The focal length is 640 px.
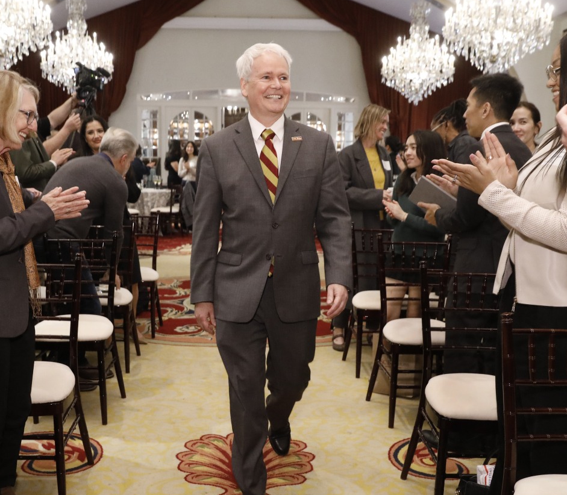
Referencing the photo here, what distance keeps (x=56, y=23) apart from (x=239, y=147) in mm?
11168

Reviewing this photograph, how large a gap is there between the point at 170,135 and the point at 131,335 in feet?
30.5

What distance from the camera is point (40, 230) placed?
81.5 inches

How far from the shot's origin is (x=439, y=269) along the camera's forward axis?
3695 millimetres

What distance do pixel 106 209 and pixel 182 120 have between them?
396 inches

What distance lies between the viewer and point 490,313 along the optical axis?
3.00 metres

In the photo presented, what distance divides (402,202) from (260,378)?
2.00 m

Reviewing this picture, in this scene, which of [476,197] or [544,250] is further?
[476,197]

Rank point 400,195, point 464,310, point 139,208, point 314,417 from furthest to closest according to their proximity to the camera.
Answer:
point 139,208
point 400,195
point 314,417
point 464,310

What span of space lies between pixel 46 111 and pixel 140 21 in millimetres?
2576

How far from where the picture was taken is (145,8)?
12727 millimetres

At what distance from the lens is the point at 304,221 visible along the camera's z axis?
2379mm

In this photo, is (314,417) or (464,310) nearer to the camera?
(464,310)

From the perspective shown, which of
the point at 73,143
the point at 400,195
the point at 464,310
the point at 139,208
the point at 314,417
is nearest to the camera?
the point at 464,310

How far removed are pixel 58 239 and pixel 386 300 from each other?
1862mm

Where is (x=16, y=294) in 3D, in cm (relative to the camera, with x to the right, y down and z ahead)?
(-86, 15, 209)

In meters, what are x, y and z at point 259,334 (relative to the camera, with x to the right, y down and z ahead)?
(-0.09, 0.32, 2.38)

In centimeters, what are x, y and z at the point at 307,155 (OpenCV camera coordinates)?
(9, -34, 237)

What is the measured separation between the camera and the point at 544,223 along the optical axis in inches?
66.9

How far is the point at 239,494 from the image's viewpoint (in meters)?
2.61

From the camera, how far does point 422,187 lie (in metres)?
3.37

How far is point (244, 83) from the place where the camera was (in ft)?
7.71

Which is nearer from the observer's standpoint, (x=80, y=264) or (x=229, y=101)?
(x=80, y=264)
